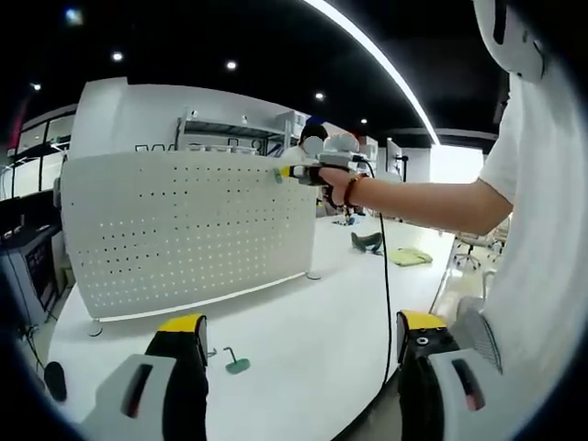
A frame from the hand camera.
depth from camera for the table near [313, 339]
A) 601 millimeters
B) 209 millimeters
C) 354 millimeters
C) 354 millimeters
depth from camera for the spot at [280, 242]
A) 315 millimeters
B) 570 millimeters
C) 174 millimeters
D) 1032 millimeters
B) 570 millimeters
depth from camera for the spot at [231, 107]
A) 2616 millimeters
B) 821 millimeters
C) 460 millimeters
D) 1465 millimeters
A) 2616 millimeters
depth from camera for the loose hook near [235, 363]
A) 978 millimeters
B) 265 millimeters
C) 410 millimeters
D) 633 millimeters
B) 265 millimeters
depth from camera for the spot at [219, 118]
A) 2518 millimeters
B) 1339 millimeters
A) 2518 millimeters
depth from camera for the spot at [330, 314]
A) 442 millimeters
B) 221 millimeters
A) 442 millimeters
